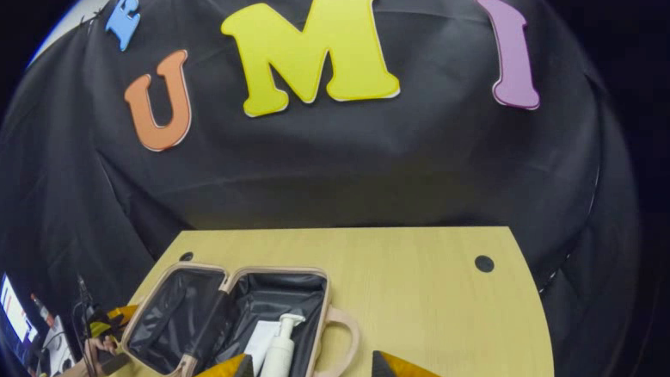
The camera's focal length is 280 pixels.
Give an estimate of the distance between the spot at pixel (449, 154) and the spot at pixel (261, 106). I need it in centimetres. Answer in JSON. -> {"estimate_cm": 44.3}
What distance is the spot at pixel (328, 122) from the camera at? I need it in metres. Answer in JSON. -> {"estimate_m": 0.590}
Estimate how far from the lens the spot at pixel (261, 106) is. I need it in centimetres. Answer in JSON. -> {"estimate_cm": 59.9}
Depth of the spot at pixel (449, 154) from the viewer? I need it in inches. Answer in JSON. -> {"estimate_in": 22.2}
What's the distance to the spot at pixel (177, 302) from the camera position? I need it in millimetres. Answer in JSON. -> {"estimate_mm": 464}
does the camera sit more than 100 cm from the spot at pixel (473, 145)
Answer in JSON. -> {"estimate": false}
